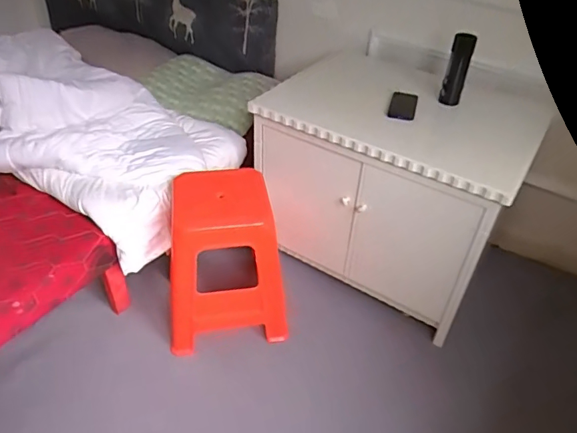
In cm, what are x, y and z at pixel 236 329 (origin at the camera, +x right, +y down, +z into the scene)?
(-16.5, 35.6, 146.2)

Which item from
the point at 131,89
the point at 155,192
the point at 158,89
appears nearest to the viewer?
the point at 155,192

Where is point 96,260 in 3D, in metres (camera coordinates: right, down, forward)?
(-0.562, 0.128, 1.362)

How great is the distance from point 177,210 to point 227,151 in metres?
0.47

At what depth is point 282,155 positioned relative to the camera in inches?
58.49

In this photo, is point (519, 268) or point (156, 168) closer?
point (156, 168)

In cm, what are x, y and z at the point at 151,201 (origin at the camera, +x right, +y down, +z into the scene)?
(-42.3, -4.7, 144.2)

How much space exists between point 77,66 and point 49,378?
141.7 cm

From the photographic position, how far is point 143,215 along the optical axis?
56.09 inches

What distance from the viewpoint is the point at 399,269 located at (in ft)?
4.76

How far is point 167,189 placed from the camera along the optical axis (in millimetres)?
1455

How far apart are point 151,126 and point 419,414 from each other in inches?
52.31

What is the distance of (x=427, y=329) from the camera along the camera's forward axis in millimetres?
1558

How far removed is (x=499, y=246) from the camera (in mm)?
1839

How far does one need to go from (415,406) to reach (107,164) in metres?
1.27

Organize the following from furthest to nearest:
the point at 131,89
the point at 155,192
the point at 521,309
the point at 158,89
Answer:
the point at 158,89 → the point at 131,89 → the point at 521,309 → the point at 155,192

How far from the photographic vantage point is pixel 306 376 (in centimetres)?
149.7

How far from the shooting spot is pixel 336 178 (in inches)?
54.32

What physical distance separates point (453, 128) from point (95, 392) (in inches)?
54.00

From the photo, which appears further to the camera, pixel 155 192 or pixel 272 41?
pixel 272 41

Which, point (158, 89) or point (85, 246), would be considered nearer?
point (85, 246)

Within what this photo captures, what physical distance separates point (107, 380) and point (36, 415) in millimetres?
207

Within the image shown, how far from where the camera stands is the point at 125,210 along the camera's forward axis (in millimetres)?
1424
